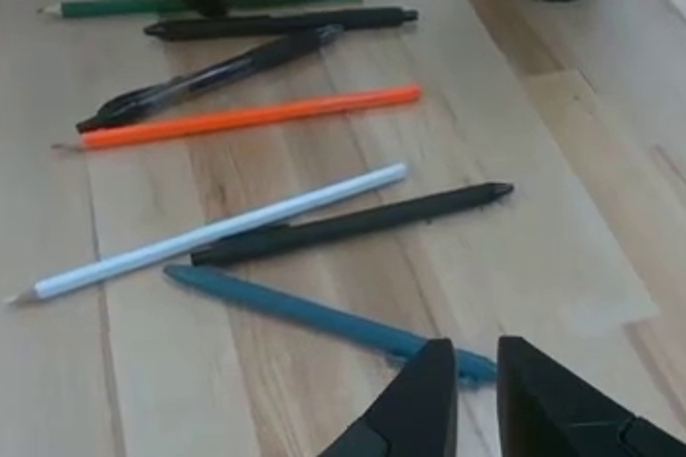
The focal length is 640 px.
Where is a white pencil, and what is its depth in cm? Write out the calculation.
Location: (205, 235)
Endpoints: (8, 301), (407, 170)
Span in pixels = sqrt((407 - 8)^2 + (301 - 170)^2) = 420 px
Actual span: about 17.4 cm
Distance from the camera = focal length * actual span / span in pixels = 640 * 17.4 / 420 = 26.5 cm
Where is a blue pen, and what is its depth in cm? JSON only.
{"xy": [304, 314], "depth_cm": 25.3}
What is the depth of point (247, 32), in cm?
34.3
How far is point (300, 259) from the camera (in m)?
0.272
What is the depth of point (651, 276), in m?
0.289
